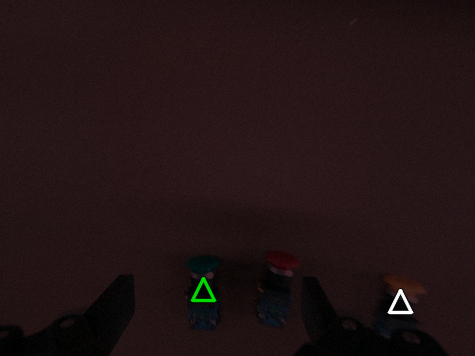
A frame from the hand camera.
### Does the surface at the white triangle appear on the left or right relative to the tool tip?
Right

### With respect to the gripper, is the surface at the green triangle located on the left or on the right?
Left

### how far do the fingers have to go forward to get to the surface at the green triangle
0.156 metres

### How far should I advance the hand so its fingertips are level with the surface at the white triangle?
0.139 metres

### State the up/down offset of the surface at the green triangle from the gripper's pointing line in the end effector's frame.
Down: 0.086 metres

